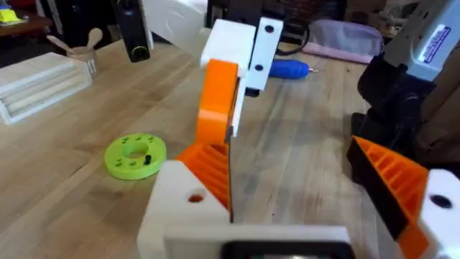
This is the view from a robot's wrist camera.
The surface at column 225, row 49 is 227 mm above the work surface.
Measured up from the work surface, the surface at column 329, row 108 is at 0 mm.
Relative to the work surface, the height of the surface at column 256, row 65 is 195 mm.
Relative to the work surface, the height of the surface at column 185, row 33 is 205 mm.
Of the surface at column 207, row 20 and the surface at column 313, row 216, the surface at column 207, row 20 is higher.
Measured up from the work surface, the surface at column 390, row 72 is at 150 mm.
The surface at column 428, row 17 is 223 mm above the work surface.
